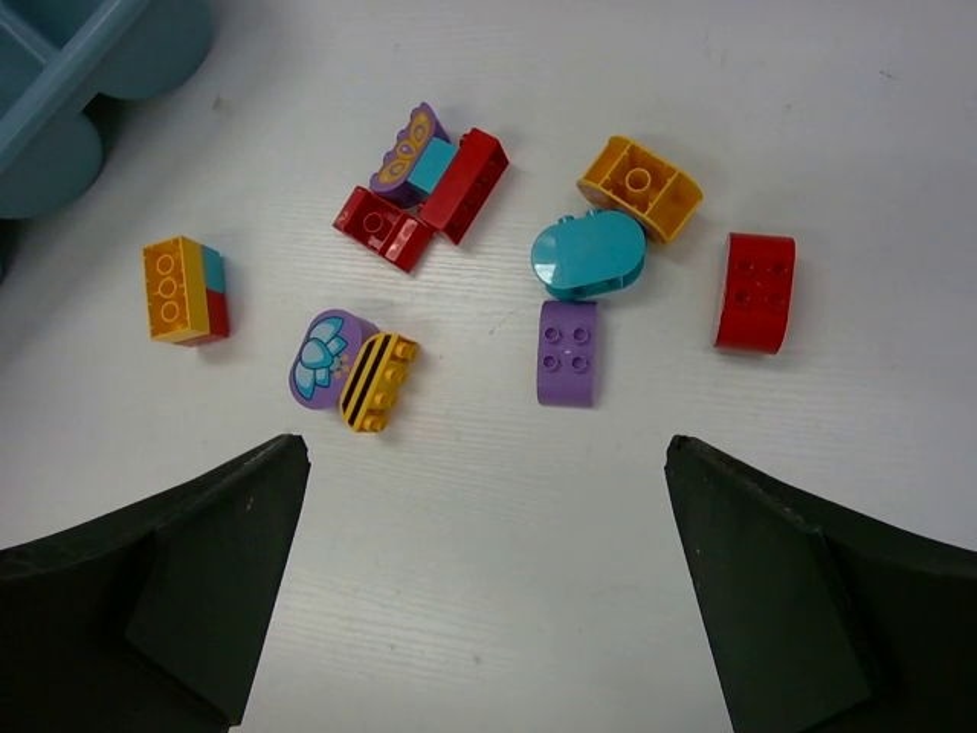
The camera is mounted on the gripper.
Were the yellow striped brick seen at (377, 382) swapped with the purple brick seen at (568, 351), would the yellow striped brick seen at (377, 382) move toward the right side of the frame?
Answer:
yes
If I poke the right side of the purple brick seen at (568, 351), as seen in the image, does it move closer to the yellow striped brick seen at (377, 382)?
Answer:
yes
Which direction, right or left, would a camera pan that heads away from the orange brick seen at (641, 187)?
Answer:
left
